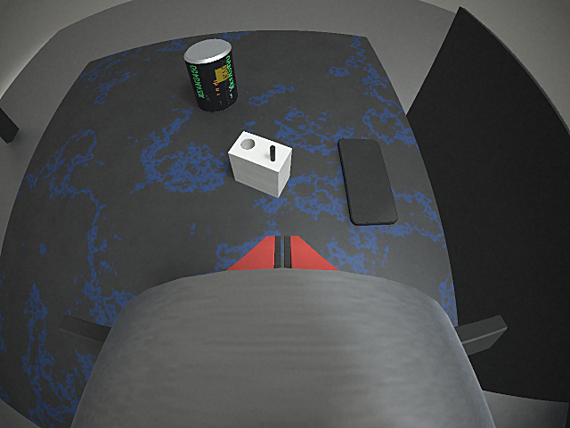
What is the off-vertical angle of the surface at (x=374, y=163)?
90 deg
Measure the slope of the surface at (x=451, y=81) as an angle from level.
90 deg
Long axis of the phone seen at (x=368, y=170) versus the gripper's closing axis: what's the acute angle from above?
88 deg
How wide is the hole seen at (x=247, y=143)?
1.8 cm
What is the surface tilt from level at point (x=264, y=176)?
90 deg
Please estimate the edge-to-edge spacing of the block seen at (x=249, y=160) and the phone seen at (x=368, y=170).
7.7 cm
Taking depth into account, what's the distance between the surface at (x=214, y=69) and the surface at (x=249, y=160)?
16.3 cm
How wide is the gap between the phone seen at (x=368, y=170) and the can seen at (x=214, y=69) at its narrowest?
18.9 cm
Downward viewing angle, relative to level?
66 deg
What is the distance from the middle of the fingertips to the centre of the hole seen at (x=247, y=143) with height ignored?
16.7 cm
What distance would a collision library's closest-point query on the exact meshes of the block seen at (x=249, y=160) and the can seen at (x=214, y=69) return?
11.5 cm
